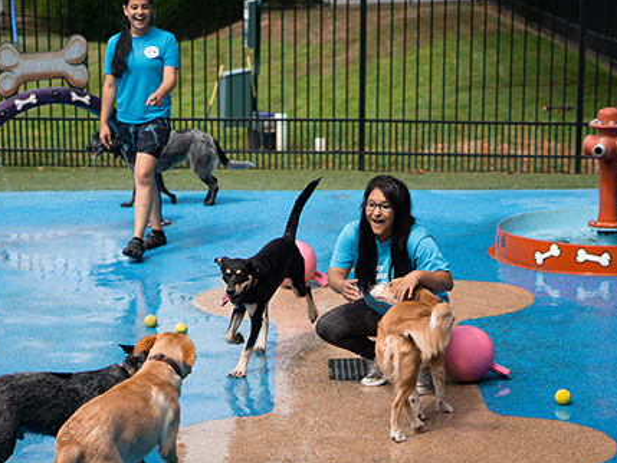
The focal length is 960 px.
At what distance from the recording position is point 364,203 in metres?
5.61

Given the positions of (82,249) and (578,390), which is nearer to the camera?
(578,390)

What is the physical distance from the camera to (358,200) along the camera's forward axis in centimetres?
1169

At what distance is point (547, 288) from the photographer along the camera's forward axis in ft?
26.8

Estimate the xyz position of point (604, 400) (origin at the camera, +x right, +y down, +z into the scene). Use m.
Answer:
(1.73, 0.99, 5.66)

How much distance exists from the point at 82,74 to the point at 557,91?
12.9 meters

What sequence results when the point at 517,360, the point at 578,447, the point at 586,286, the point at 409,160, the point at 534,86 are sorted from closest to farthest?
1. the point at 578,447
2. the point at 517,360
3. the point at 586,286
4. the point at 409,160
5. the point at 534,86

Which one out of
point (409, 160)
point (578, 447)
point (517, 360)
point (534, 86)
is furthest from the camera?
point (534, 86)

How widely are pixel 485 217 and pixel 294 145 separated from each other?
4.93m

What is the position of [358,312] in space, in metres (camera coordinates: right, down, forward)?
(0.31, 0.50, 5.94)

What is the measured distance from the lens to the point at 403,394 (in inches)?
196

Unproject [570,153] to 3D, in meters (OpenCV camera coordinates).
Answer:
(4.08, -1.22, 15.07)

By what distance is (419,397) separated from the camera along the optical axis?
18.8ft

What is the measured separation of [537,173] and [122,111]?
23.1ft

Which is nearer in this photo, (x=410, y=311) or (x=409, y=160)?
(x=410, y=311)

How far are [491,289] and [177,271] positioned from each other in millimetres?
2769

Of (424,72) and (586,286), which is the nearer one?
(586,286)

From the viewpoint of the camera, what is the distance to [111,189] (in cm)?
1272

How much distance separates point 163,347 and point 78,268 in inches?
179

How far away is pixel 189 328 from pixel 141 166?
2.38 meters

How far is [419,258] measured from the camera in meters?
5.59

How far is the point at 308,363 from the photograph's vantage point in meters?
6.37

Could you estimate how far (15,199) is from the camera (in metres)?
11.9
